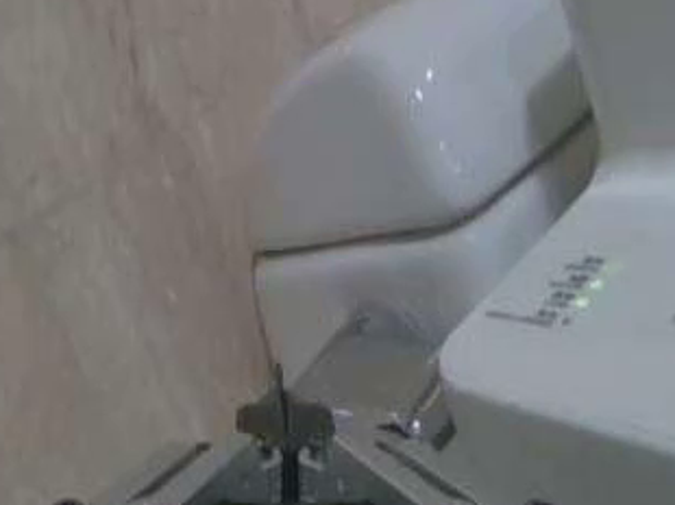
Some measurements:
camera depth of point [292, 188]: 37.7 cm
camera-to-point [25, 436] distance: 30.1 cm
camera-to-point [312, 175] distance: 38.2 cm
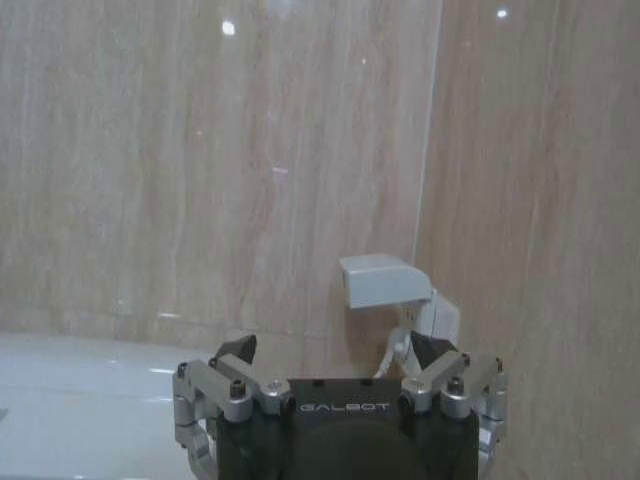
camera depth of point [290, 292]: 50.5 cm
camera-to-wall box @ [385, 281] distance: 41.1 cm
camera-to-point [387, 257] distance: 47.0 cm
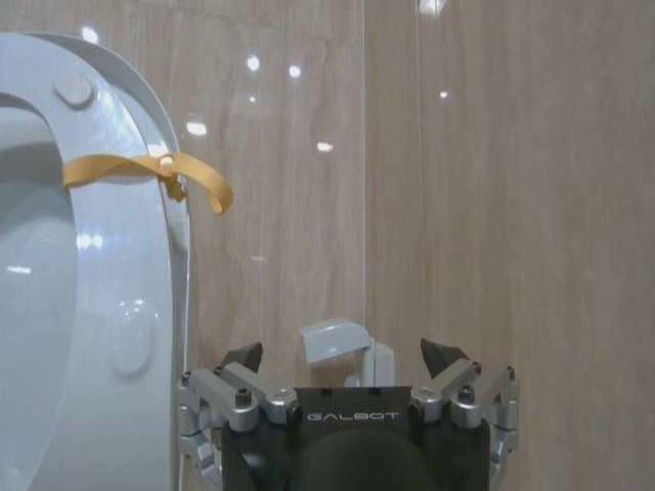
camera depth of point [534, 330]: 33.2 cm
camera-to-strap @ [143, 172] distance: 31.5 cm
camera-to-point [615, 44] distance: 25.5 cm
